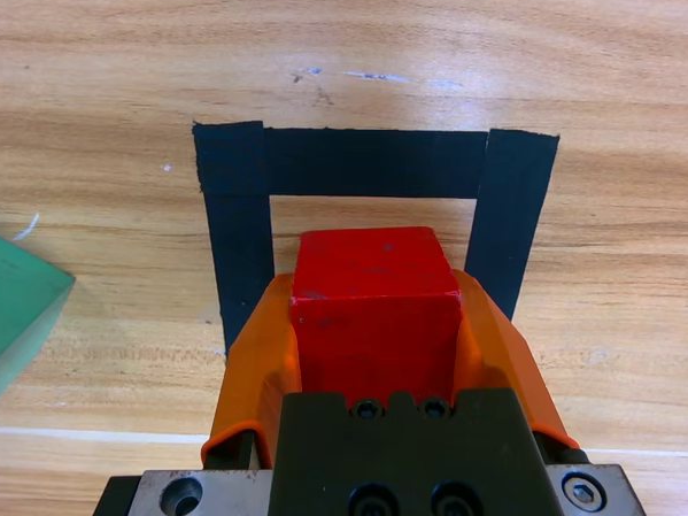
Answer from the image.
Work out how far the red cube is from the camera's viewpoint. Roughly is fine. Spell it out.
One hundred seven millimetres
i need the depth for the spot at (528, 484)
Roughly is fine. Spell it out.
Sixty-four millimetres
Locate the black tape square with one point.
(373, 162)
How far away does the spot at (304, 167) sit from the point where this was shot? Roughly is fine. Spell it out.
One hundred thirty-two millimetres
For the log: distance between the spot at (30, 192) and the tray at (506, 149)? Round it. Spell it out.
Tray not found
